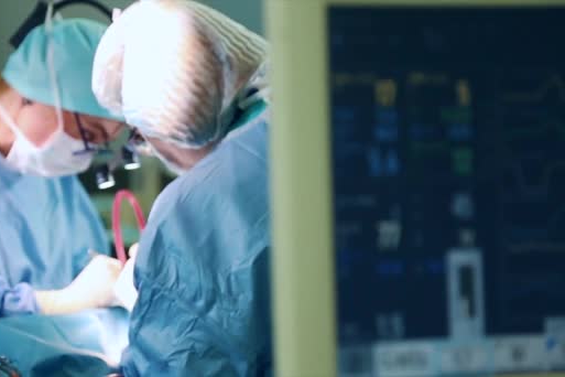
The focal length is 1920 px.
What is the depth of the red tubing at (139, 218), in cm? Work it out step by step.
Edge pixels: (121, 189), (125, 262)
True span ≈ 12.8 cm
Span in pixels = √((125 − 121)² + (262 − 189)²) = 73 px
Depth = focal length × true span ÷ span in pixels = 1920 × 12.8 ÷ 73 = 336.7 cm
